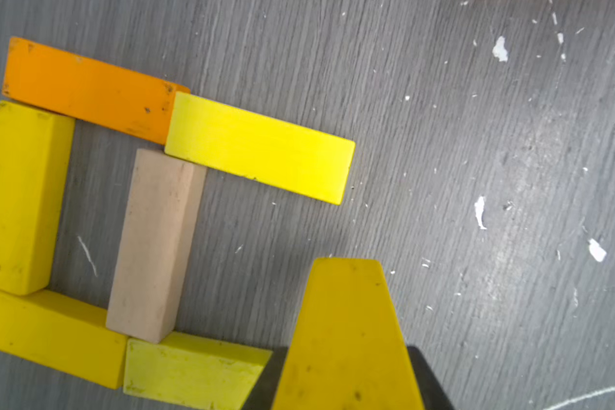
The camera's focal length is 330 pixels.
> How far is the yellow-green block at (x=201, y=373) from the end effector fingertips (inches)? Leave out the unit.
4.1
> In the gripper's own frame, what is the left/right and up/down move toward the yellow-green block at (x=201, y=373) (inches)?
2.7 left, 2.5 down
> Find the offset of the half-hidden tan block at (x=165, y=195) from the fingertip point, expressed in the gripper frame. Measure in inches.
3.4 left, 0.5 up, 3.0 forward
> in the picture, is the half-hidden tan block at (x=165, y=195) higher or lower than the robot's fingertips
higher
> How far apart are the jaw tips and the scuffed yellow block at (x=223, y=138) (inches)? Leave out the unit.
4.2
